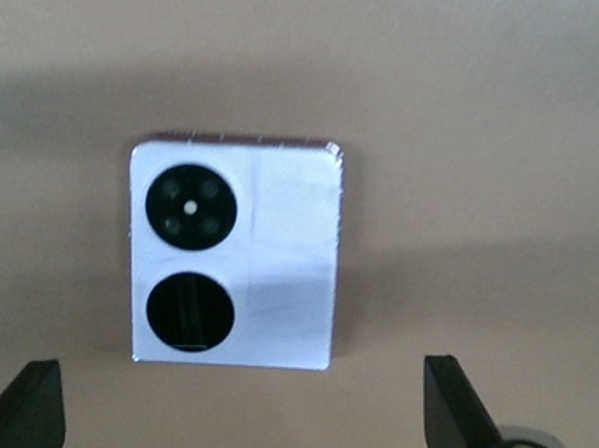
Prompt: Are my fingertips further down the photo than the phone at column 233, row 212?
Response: Yes.

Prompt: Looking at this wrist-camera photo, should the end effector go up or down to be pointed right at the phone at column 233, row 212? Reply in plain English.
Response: Up, in the camera frame.

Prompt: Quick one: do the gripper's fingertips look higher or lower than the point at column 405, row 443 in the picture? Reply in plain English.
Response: The gripper's fingertips are higher in the picture.

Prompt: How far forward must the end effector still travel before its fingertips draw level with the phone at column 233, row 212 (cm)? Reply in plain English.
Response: Around 5.2 cm forward.

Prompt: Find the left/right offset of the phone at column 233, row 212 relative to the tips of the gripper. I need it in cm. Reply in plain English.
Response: Around 0.6 cm to the left.

